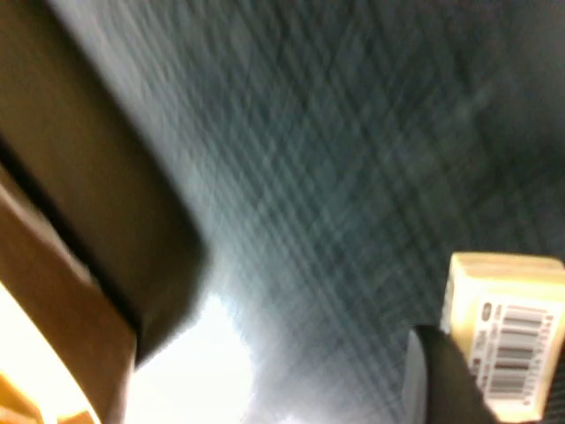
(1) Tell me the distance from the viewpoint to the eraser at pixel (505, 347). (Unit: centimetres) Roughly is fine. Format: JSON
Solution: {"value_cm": 11}
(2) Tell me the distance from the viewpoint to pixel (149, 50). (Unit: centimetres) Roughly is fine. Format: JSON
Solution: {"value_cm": 14}
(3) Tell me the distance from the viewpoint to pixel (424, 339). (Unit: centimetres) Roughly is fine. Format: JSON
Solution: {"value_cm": 11}
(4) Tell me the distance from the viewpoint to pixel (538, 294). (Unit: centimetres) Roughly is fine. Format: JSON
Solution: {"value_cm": 11}
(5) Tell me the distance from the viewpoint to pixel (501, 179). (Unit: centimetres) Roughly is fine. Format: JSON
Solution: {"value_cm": 15}
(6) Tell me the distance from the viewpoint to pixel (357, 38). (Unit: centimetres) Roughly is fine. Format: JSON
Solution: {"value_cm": 13}
